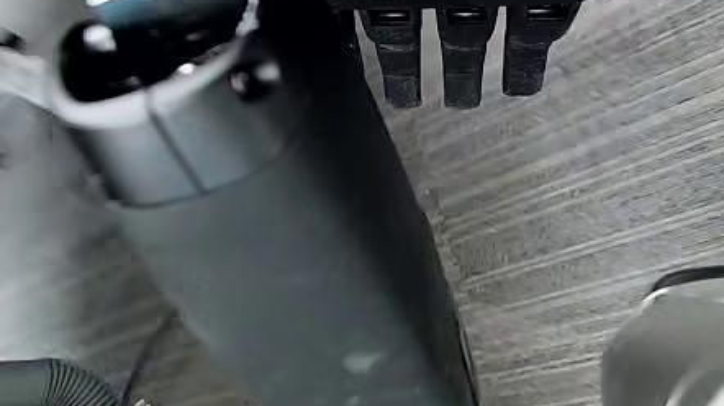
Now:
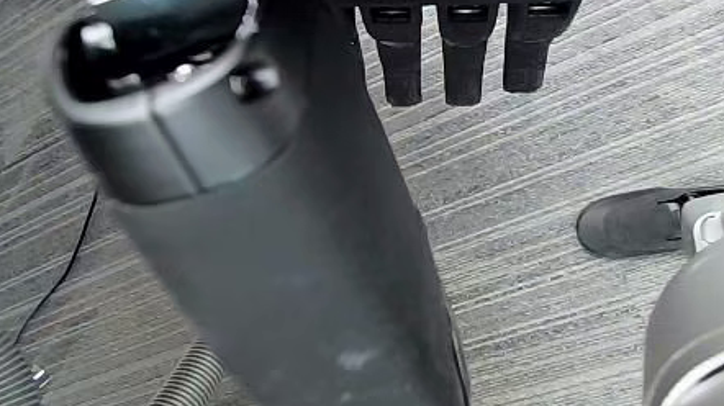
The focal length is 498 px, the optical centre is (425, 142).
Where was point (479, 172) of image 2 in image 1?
[547, 234]
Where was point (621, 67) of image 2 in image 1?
[700, 130]
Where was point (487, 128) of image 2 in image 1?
[556, 189]
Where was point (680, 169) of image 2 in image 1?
out of view
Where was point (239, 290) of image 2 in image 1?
on the gripper
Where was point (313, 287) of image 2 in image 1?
on the gripper
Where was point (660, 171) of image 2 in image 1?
out of view
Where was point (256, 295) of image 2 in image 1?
on the gripper
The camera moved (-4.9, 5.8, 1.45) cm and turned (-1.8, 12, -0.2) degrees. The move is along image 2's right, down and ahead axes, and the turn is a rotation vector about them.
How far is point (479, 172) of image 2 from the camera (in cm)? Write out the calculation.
Same point in image 1: (547, 234)
Lens distortion: small
With the camera's turn undone = (547, 234) rotated by (1.8, -12, 0.2) degrees = (440, 216)
Parallax in y = 216 - 172 = 44 px
Pixels from centre = 216 - 142 = 74 px
Depth = (focal length * move down - pixels from centre * move ahead) / parallax = (498 * 5.8 - 74 * 1.45) / 44 = (2888.4 - 107.3) / 44 = 2781.1 / 44 = 63.2 cm
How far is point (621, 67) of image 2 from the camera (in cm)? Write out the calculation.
Same point in image 1: (700, 130)
Lens distortion: small
With the camera's turn undone = (700, 130) rotated by (1.8, -12, 0.2) degrees = (577, 117)
Parallax in y = 117 - 67 = 50 px
Pixels from centre = 117 - 142 = -25 px
Depth = (focal length * move down - pixels from centre * move ahead) / parallax = (498 * 5.8 - (-25) * 1.45) / 50 = (2888.4 - (-36.25)) / 50 = 2924.65 / 50 = 58.5 cm
